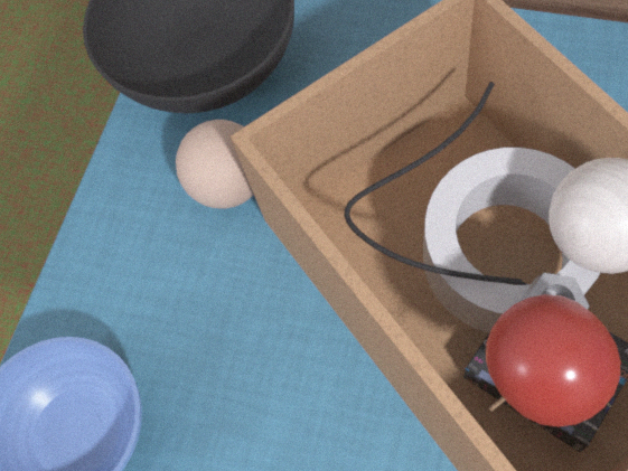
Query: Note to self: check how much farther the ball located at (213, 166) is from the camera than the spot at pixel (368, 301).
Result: Roughly 121mm.
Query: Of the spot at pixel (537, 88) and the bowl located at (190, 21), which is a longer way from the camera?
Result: The bowl located at (190, 21) is the more distant one.
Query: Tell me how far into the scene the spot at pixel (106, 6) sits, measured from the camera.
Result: Somewhere near 628mm.
